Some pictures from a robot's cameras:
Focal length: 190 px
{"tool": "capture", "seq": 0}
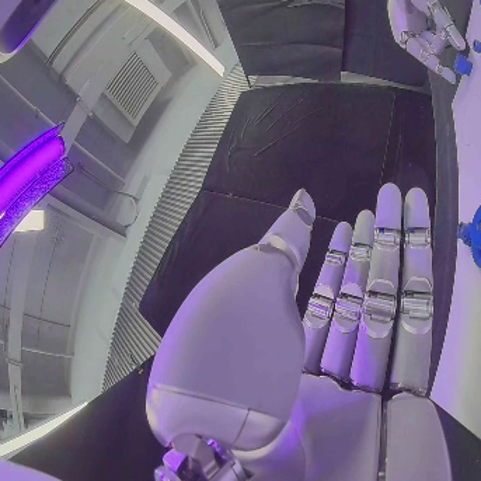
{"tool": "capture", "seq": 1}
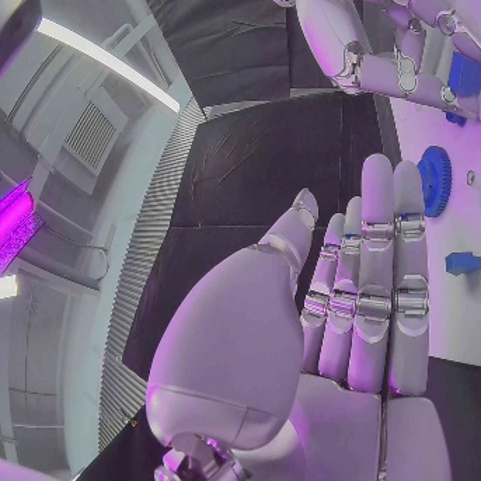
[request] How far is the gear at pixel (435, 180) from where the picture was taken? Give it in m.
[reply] I'd say 0.11 m.
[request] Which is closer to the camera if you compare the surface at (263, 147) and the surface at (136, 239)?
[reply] The surface at (263, 147) sits closer.
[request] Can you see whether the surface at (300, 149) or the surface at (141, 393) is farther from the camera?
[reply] The surface at (141, 393) is the more distant one.
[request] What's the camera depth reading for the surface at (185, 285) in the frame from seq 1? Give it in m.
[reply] It's about 1.10 m away.
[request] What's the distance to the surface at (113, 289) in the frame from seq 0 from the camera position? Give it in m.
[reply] Estimated at 1.81 m.
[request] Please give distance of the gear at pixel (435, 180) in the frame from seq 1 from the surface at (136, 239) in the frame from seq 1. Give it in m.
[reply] ~1.92 m
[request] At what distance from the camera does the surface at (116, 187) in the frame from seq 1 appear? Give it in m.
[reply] Depth: 1.94 m.
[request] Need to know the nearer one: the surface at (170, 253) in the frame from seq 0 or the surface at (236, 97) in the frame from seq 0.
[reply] The surface at (170, 253) in the frame from seq 0, by the look of it.
